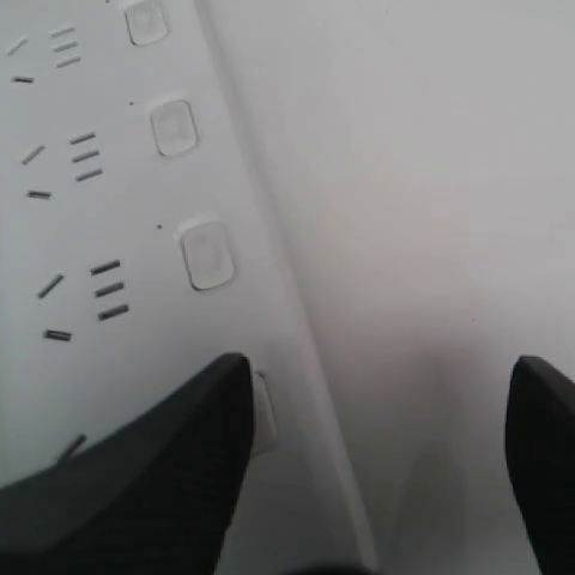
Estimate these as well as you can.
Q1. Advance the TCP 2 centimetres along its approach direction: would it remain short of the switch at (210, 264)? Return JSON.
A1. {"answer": true}

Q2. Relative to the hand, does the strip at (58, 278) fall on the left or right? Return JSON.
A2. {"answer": "left"}

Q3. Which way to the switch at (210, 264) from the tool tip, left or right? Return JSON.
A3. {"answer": "left"}

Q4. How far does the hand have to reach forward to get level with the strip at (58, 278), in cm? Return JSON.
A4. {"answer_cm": 4.1}

